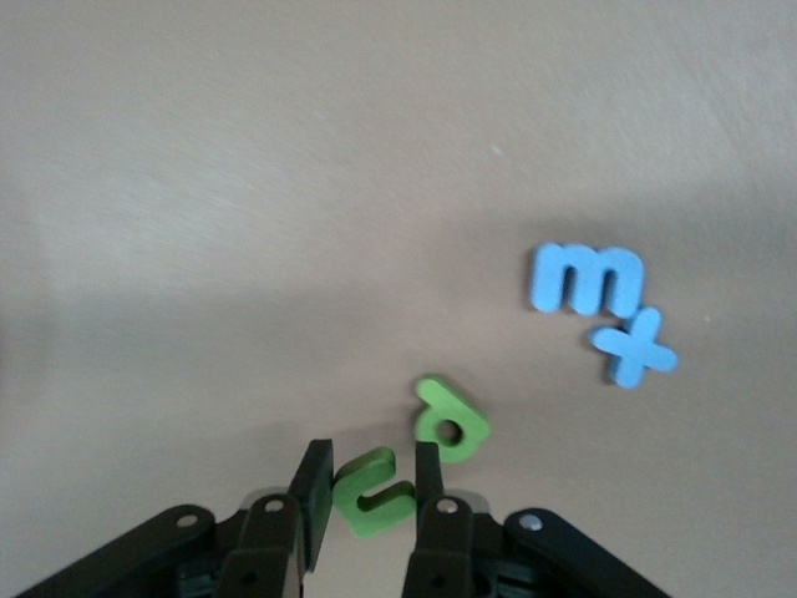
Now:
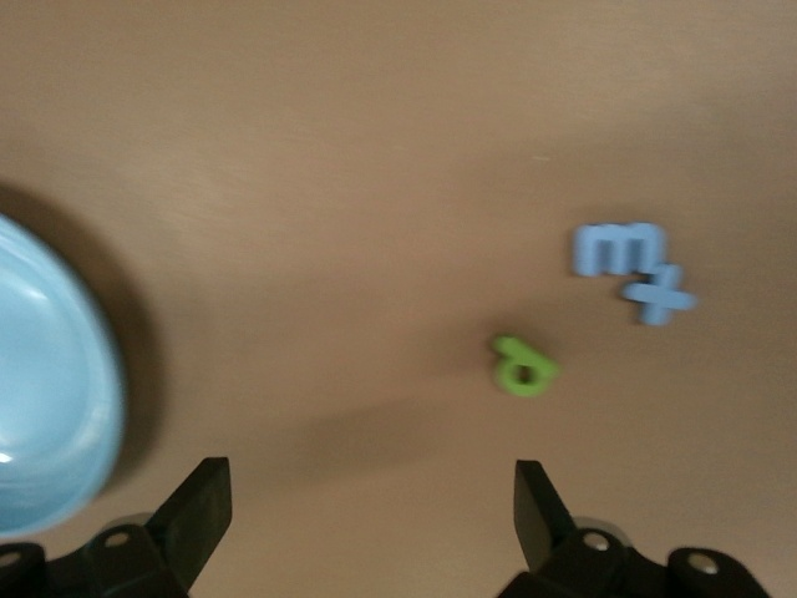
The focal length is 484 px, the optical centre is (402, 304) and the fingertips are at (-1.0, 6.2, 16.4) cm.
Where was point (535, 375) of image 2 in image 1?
[460, 434]
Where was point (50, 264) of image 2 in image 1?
out of view
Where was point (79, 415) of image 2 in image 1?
out of view
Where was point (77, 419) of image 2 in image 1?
out of view
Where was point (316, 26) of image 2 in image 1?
out of view
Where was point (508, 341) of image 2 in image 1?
[431, 385]
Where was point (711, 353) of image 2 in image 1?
[691, 432]
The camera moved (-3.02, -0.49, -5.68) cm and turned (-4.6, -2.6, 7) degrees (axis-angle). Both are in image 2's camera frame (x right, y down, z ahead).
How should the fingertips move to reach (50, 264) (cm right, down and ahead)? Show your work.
Match in image 1: out of view, so can't triangulate
Depth: about 22.5 cm
Right of the camera: about -16.6 cm
Down from the camera: about -1.9 cm
Offset = (right, down, depth) - fingertips = (-16.6, -1.9, 22.5) - (-1.0, 6.2, 16.4) = (-15.6, -8.1, 6.1) cm
Is that point where the fingertips would close? no
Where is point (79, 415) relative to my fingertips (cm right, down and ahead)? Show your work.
Match in image 1: out of view, so can't triangulate
Depth: about 26.9 cm
Right of the camera: about -18.2 cm
Down from the camera: about 6.3 cm
Offset = (right, down, depth) - fingertips = (-18.2, 6.3, 26.9) - (-1.0, 6.2, 16.4) = (-17.2, 0.1, 10.5) cm
Is that point where the fingertips would close? no
